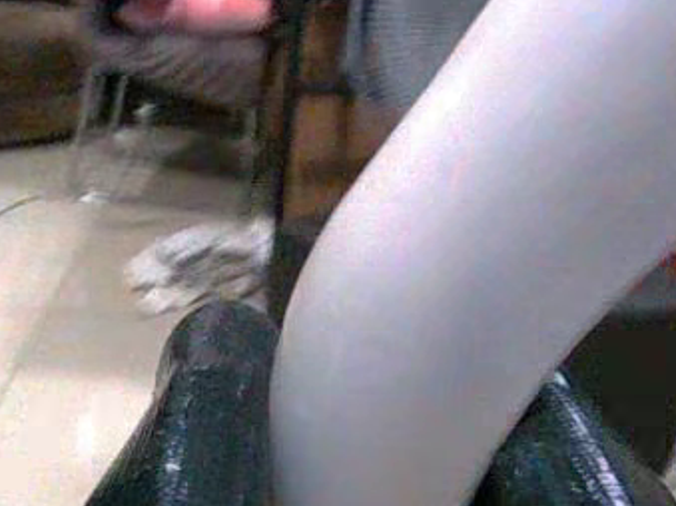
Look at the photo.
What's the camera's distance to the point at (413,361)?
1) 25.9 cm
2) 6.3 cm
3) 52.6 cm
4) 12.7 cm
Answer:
2)
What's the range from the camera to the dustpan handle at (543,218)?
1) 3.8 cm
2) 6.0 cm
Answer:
2)
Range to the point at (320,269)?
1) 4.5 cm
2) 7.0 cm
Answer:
2)
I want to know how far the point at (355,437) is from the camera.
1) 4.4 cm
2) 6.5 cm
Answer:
2)
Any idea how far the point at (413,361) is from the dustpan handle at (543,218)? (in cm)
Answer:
1.4 cm
